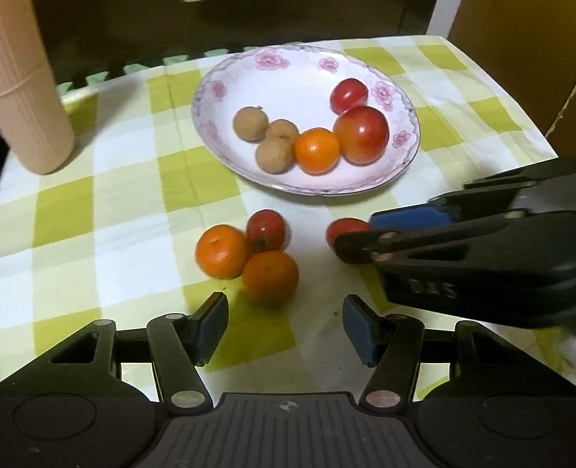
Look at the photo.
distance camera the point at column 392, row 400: Roughly 6.1cm.
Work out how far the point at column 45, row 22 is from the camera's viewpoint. Estimated at 21.5cm.
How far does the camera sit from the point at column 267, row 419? Close to 5.6cm.
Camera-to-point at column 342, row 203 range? It's 23.9cm away.
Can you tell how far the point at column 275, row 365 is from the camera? It's about 17.8cm away.
